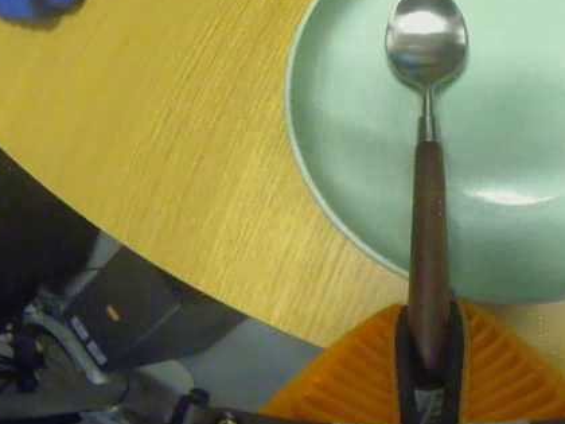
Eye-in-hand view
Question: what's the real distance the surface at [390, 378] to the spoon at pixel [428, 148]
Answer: Somewhere around 4.2 inches.

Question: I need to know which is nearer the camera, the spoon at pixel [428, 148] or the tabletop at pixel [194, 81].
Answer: The spoon is closer.

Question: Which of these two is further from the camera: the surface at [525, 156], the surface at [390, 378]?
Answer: The surface at [525, 156], it's more distant.

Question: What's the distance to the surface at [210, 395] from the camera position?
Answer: Roughly 47.3 inches.

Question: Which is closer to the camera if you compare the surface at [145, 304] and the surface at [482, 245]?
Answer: The surface at [482, 245] is closer.

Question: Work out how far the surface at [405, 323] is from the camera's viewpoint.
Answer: Looks like 5.3 inches.

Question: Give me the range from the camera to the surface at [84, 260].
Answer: Looks like 52.5 inches.

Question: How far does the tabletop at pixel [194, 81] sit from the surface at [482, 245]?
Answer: Around 7.6 inches.

